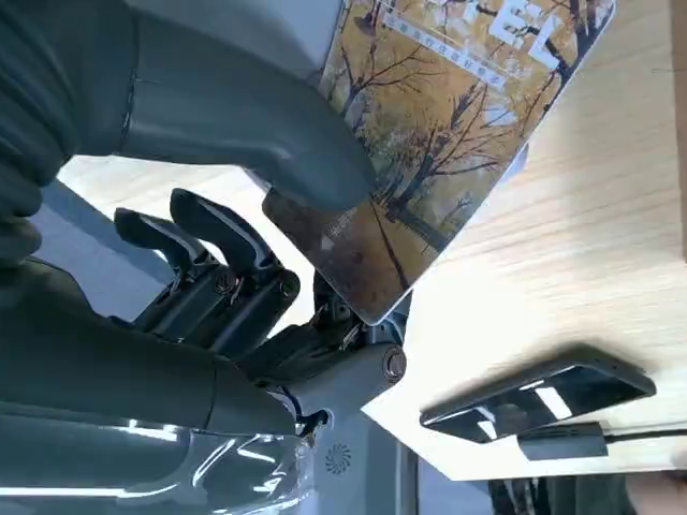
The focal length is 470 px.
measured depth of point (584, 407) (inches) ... 13
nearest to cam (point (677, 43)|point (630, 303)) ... point (677, 43)
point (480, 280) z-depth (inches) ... 10
